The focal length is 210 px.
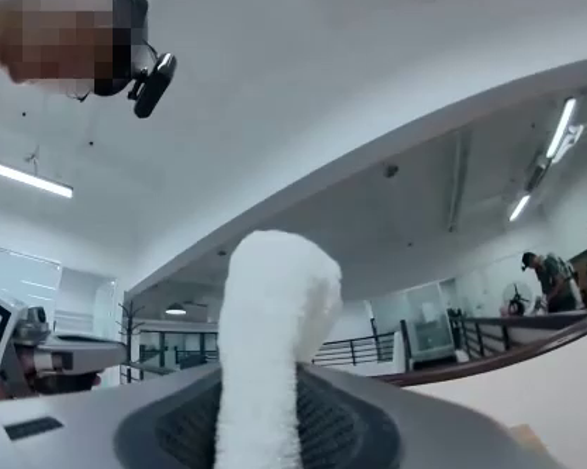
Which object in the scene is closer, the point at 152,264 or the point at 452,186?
the point at 152,264

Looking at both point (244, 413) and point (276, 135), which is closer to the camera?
point (244, 413)

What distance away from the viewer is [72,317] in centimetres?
210.0

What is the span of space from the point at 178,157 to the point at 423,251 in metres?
5.25

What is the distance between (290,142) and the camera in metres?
1.52

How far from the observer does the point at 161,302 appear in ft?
15.70

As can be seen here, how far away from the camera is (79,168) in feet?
7.01

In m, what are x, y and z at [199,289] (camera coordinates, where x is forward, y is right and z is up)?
(5.305, -2.563, -1.491)

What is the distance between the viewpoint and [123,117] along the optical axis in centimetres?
192.7

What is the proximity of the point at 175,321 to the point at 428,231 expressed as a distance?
6.95 meters

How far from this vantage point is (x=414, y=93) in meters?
1.09

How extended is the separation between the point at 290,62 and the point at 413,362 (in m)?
6.19

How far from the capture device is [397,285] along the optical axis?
15.974 feet

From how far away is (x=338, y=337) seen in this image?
18.528 ft

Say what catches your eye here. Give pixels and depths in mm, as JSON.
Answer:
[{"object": "cloth", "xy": [262, 388], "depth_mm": 83}]

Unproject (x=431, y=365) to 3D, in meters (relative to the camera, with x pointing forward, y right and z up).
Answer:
(4.053, 3.304, -2.942)

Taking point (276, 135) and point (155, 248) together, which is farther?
point (155, 248)

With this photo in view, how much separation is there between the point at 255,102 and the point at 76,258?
3.30 meters
